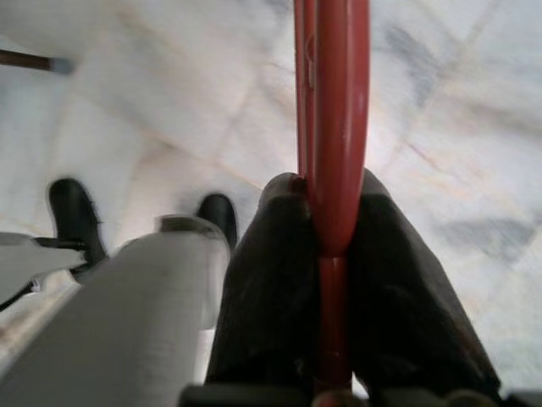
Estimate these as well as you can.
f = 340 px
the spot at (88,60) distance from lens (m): 0.584
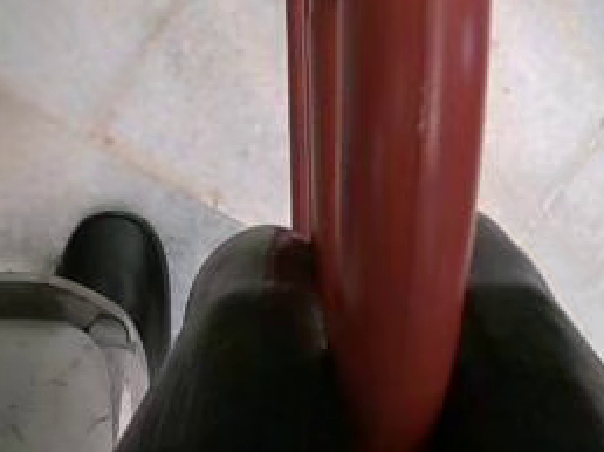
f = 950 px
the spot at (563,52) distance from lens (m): 0.649
